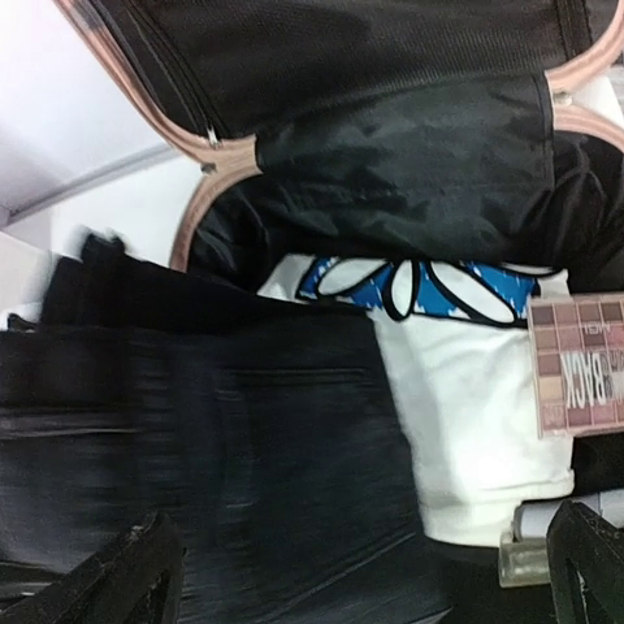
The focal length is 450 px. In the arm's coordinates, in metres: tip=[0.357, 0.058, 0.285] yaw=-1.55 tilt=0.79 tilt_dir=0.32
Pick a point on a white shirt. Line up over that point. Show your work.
White shirt: at (466, 416)
Spot straight below the gripper: (463, 469)
Gap right in the picture: about 0.004 m
Gap up in the picture: about 0.041 m
Picture right, in the arm's axes = (cos(yaw), sin(yaw)) = (cos(-1.55), sin(-1.55)) = (0.021, -1.000)
Picture up, in the arm's axes = (-sin(yaw), cos(yaw)) = (1.000, 0.021)
Move = gap right * picture right + gap up * picture up = 0.004 * (0.021, -1.000) + 0.041 * (1.000, 0.021) = (0.041, -0.003) m
New position = tip + move = (0.357, 0.058) + (0.041, -0.003) = (0.398, 0.055) m
Distance to move = sqrt(0.041^2 + (-0.003)^2) = 0.041 m
Lined up before moving (within 0.02 m)? 0.041 >= 0.02, so no
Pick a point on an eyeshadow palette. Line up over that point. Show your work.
Eyeshadow palette: at (596, 362)
Spot straight below the gripper: (463, 469)
Gap right in the picture: about 0.105 m
Gap up in the picture: about 0.072 m
Picture right, in the arm's axes = (cos(yaw), sin(yaw)) = (cos(-1.55), sin(-1.55)) = (0.021, -1.000)
Picture up, in the arm's axes = (-sin(yaw), cos(yaw)) = (1.000, 0.021)
Move = gap right * picture right + gap up * picture up = 0.105 * (0.021, -1.000) + 0.072 * (1.000, 0.021) = (0.074, -0.103) m
New position = tip + move = (0.357, 0.058) + (0.074, -0.103) = (0.431, -0.045) m
Distance to move = sqrt(0.074^2 + (-0.103)^2) = 0.127 m
Lined up before moving (within 0.02 m)? 0.127 >= 0.02, so no
